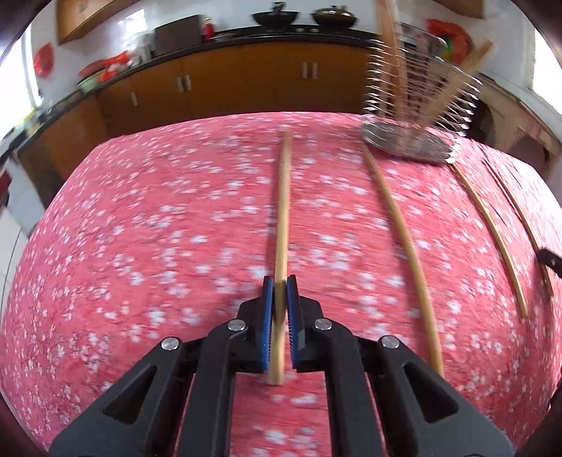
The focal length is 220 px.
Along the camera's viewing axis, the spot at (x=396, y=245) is 14.8 cm out.
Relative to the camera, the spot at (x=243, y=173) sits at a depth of 20.7 cm.
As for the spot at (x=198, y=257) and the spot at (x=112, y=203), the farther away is the spot at (x=112, y=203).
